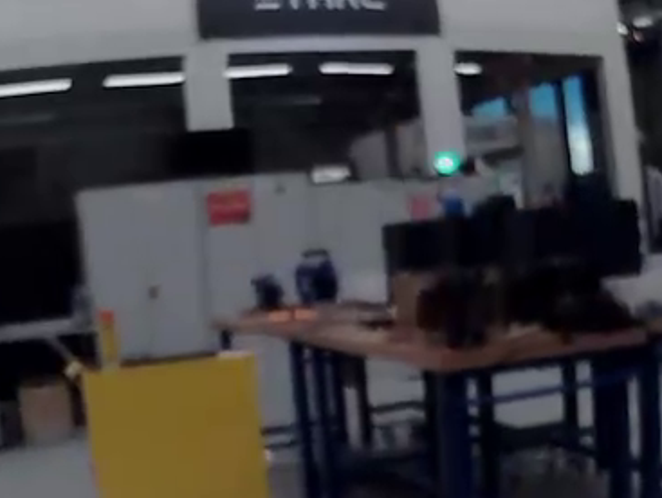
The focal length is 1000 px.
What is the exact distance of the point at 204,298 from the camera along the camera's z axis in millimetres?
5211

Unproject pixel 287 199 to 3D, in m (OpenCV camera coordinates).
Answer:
(-0.227, -0.262, 5.255)

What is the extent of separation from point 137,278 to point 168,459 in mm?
2062

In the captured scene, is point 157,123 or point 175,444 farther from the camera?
point 157,123

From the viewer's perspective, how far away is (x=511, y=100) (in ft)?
20.19

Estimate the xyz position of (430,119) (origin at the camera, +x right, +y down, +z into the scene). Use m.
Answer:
(0.570, -0.748, 5.674)

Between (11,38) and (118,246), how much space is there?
51.79 inches

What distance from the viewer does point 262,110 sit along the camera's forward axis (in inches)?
220.77

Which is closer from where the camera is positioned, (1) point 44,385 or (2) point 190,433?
(2) point 190,433

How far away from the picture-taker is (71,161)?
210.85 inches

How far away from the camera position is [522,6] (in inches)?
230.19

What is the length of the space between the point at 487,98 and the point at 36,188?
2.80 metres

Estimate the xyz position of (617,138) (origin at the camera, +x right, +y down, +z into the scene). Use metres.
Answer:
(1.859, -0.746, 6.189)

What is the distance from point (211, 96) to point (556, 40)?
2167mm

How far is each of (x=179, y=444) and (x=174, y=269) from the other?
6.704 ft

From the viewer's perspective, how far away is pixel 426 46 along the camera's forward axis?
18.583 feet

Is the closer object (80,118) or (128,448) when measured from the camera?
(128,448)

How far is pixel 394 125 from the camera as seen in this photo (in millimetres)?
5733

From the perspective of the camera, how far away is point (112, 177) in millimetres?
5389

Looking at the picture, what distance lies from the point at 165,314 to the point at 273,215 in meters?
0.77

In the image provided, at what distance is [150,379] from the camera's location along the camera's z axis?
3249 millimetres
